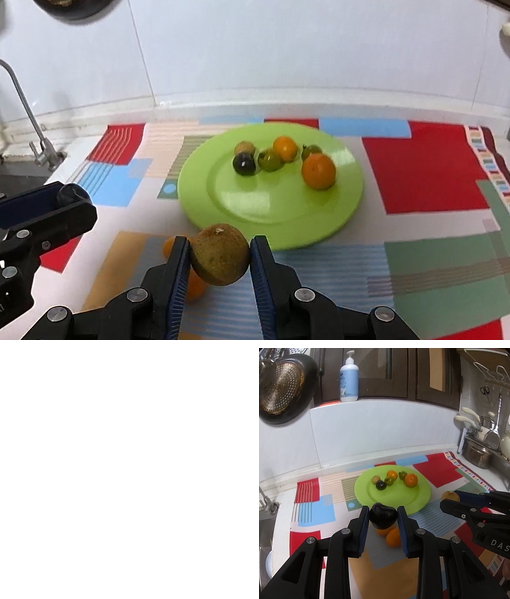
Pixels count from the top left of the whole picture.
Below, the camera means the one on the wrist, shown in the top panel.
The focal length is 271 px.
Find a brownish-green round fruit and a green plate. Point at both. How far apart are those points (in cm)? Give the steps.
Brownish-green round fruit: at (219, 255), depth ≈ 10.7 cm
Green plate: at (339, 204), depth ≈ 26.5 cm
Gap in the image plane ≈ 12.5 cm
Depth gap = 26.5 - 10.7 = 15.8 cm
Distance = sqrt(gap in the image plane^2 + depth gap^2) = sqrt(12.5^2 + 15.8^2) = 20.1 cm
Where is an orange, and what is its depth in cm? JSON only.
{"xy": [318, 170], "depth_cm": 28.2}
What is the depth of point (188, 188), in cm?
31.6
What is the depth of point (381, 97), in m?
0.362
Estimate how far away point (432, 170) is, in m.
0.290
